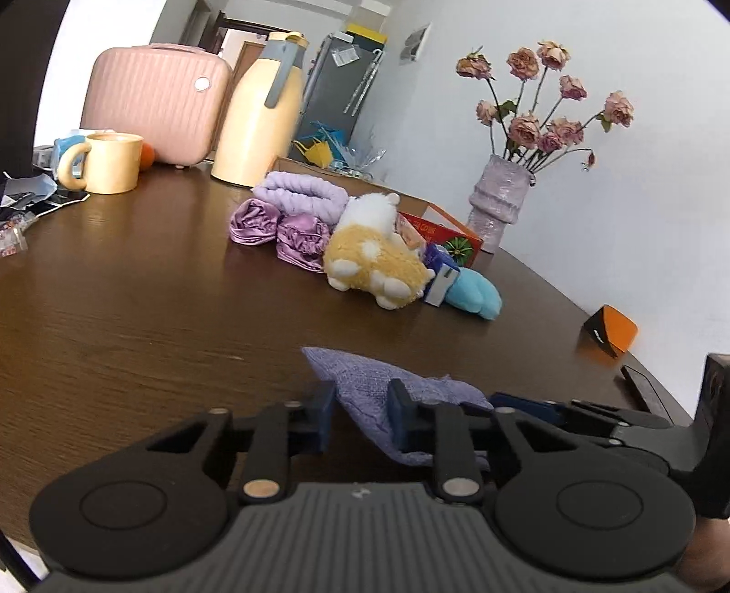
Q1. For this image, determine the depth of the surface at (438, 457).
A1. The depth is 2.7 in.

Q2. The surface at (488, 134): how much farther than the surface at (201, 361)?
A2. The surface at (488, 134) is farther by 38.8 in.

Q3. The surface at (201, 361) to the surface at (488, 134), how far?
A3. Close to 53.5 in.

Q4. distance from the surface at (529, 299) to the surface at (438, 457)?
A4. The distance is about 23.9 in.

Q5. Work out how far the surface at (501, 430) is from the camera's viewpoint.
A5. About 3.2 in from the camera.

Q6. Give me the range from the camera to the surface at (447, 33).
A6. It's about 60.8 in away.

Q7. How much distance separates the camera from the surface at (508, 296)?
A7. The surface at (508, 296) sits about 21.7 in away.

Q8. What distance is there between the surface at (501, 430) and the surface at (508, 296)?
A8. ~20.4 in

